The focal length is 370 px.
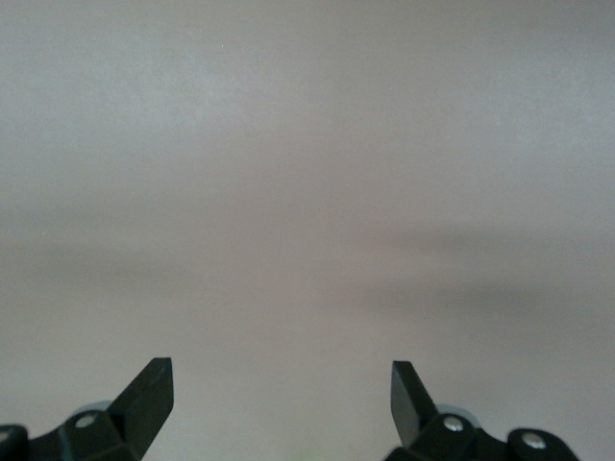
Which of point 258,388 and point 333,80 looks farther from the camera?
point 258,388

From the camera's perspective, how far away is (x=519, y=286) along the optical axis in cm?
52.3

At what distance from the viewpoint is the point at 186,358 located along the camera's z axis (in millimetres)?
578

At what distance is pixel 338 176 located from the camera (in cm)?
50.0

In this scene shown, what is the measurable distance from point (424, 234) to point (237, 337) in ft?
1.031

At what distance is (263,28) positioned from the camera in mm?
462

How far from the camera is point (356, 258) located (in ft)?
1.724

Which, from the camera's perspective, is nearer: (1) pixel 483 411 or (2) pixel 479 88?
(2) pixel 479 88

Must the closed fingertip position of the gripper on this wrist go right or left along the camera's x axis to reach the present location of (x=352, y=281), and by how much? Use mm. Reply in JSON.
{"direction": "right", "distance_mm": 71}

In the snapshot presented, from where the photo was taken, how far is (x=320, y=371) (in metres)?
0.571

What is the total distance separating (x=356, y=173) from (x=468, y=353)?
1.044 feet

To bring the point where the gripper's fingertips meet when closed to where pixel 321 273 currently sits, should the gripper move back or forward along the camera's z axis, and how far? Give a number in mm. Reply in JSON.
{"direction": "forward", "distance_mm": 370}

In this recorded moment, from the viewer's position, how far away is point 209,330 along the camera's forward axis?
0.565m

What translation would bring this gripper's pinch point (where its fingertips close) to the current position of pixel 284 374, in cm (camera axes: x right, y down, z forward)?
(-2.8, 16.1, 41.2)

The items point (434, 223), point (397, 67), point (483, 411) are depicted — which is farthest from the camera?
point (483, 411)

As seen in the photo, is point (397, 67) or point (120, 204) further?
point (120, 204)

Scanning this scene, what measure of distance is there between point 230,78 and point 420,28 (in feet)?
0.805

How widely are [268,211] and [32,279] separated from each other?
0.380 metres

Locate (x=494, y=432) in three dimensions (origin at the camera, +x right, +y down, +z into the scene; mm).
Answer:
(291, 317, 581)

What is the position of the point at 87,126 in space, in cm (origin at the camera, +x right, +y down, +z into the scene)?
(-30.2, -14.4, 50.2)

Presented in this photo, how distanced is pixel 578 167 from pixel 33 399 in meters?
0.895

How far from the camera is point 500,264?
0.517 m

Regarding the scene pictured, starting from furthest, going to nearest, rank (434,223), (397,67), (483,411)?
(483,411) > (434,223) > (397,67)

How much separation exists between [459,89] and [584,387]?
0.479 m

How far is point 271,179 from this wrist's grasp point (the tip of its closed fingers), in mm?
369

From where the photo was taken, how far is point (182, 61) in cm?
47.6

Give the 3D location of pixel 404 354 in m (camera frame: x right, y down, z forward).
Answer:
(0.141, 0.185, 0.557)
